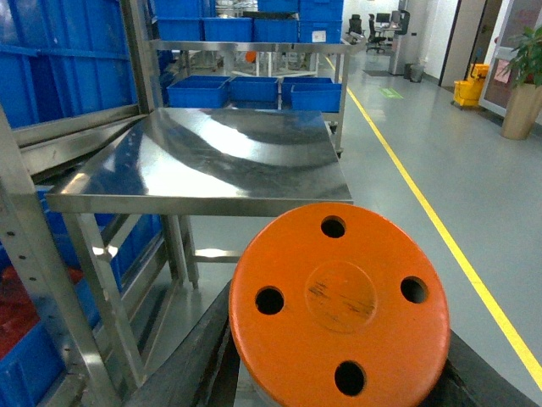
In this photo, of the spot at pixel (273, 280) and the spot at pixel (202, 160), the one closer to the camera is the spot at pixel (273, 280).
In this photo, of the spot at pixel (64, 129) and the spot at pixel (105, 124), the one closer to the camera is the spot at pixel (64, 129).
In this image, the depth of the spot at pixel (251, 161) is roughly 29.6 inches.
